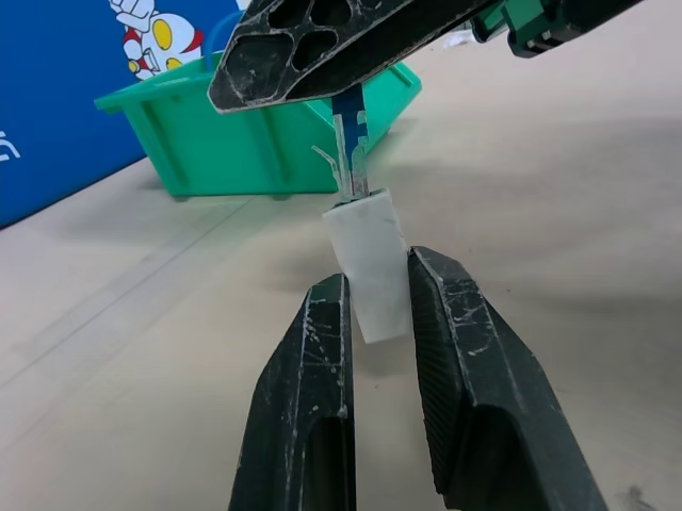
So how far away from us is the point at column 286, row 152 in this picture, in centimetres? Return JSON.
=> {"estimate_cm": 23}
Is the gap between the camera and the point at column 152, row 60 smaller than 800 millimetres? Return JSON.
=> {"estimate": true}
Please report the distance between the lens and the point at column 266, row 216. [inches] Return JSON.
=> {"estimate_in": 9}
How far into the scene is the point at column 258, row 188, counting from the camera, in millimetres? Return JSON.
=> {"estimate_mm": 260}
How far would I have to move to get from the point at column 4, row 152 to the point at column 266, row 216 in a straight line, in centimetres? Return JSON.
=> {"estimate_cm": 24}
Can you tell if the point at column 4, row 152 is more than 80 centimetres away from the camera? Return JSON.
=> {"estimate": false}
